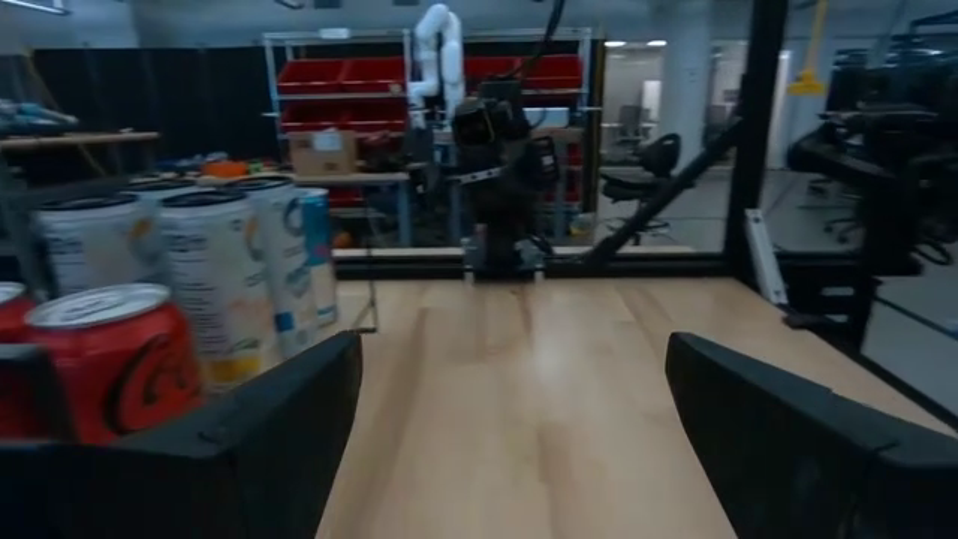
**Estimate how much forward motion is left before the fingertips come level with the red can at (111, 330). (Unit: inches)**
3.6 in

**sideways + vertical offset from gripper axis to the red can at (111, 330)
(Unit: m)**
left 0.173 m, then down 0.039 m

